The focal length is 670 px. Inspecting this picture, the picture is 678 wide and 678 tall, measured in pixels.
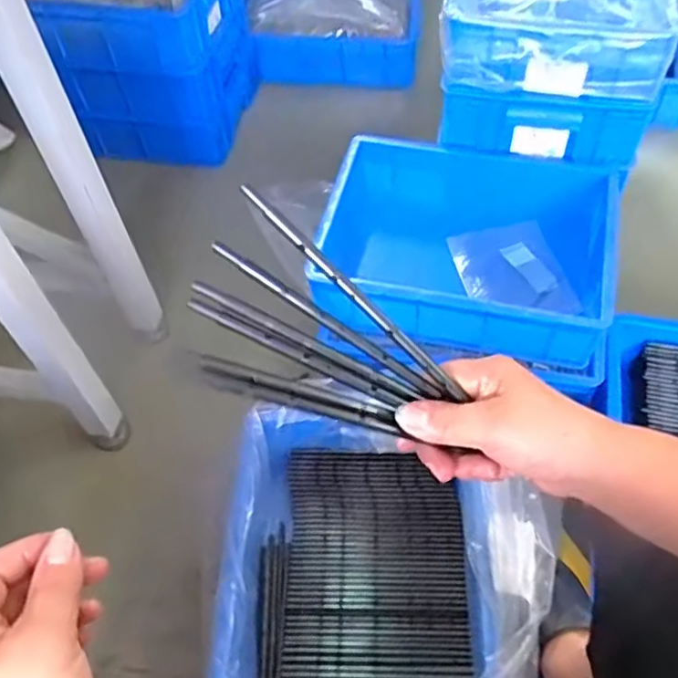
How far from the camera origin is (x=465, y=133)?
1053 mm

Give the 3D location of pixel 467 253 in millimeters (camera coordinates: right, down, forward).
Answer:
(205, -136, 1071)

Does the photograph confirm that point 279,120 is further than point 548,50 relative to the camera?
Yes

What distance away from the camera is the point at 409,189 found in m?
1.091

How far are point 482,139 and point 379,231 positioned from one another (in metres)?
0.212

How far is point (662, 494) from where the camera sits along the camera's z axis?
1.186 ft

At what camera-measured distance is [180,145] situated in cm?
140.3

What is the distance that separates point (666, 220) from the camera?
163.4cm

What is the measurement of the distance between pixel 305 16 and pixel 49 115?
0.913 m

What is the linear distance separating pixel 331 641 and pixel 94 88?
1107 mm

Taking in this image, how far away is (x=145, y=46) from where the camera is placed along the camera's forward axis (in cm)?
121.1

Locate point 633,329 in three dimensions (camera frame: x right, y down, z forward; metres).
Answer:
(0.434, -0.014, 0.971)

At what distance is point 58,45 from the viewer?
4.211ft

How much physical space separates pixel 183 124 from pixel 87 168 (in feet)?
1.694

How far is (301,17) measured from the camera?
1572 millimetres

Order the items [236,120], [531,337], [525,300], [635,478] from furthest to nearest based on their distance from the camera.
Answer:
[236,120] > [525,300] > [531,337] > [635,478]

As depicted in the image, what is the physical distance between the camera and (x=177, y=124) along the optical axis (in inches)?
53.54

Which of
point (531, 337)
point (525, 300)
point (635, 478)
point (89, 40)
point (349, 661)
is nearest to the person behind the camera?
point (635, 478)

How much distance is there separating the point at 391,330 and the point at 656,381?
70.4 centimetres

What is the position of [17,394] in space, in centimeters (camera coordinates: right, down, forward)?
(-45.5, 8.0, 98.3)

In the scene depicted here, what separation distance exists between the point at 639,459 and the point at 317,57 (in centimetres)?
143.2

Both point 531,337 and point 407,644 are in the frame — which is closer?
point 407,644
